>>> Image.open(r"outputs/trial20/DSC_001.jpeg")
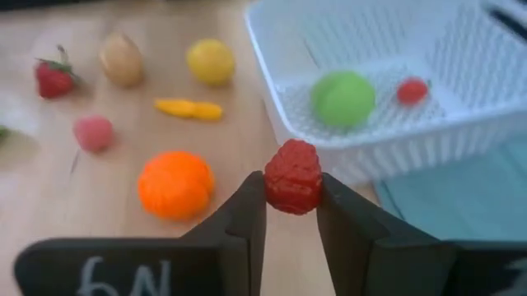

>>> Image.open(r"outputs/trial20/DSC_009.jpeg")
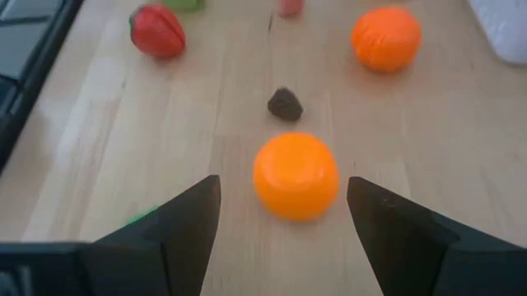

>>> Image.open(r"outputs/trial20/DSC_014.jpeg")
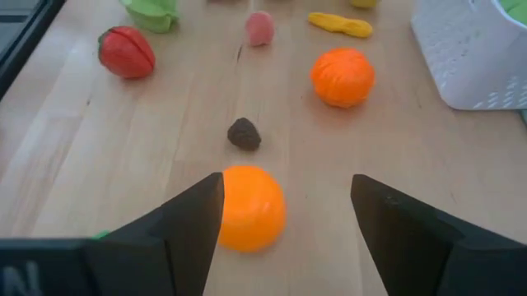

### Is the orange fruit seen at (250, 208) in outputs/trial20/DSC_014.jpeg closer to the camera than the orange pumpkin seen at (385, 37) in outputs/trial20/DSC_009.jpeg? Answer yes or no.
yes

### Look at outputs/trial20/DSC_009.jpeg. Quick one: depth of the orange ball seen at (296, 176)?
0.145 m

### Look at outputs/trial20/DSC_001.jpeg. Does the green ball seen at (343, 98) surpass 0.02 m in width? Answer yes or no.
yes

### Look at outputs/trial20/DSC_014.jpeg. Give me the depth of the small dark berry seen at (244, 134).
0.208 m

